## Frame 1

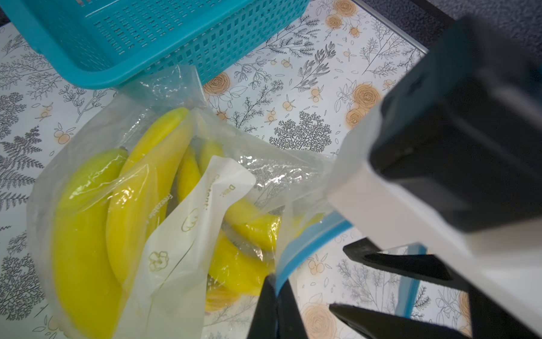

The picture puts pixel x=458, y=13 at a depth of 32.9 cm.
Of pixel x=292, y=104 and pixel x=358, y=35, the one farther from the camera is pixel x=358, y=35.
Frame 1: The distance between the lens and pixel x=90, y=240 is 14.6 cm.
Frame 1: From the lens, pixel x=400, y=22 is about 39.0 cm away.
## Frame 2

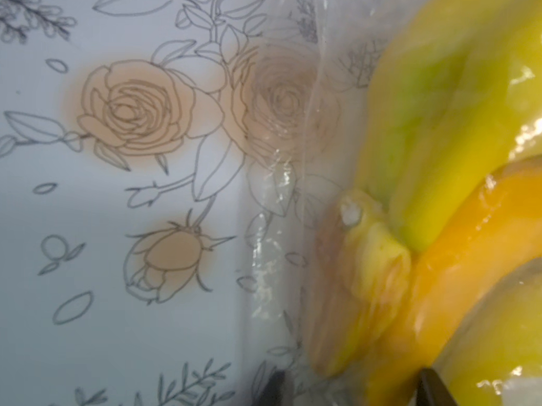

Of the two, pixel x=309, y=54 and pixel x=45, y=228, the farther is pixel x=309, y=54.
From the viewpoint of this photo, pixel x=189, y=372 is 9.9 cm away.
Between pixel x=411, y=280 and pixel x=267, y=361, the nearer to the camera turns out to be pixel x=411, y=280.
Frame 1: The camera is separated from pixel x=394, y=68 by 31.5 cm.
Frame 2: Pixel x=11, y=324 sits 9.4 cm from the camera.
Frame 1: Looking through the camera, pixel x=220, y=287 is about 17.4 cm away.
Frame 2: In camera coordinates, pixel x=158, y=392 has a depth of 9.7 cm.
